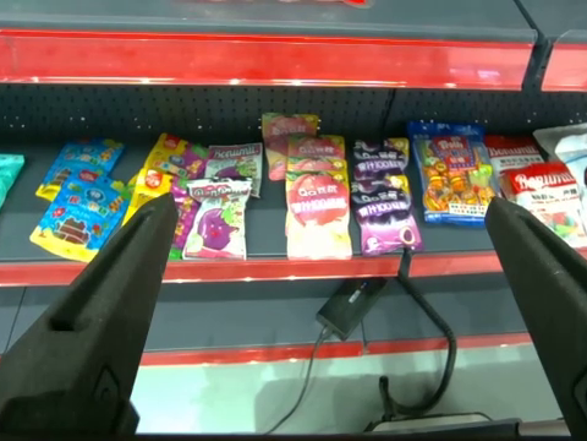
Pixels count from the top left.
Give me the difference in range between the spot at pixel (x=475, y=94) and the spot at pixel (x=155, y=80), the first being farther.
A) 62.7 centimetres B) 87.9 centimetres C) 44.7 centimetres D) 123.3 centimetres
C
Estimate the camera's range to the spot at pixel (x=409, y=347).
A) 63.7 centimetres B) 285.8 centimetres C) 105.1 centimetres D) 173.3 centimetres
C
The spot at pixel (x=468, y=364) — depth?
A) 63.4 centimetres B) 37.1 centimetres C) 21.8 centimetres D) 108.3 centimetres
D
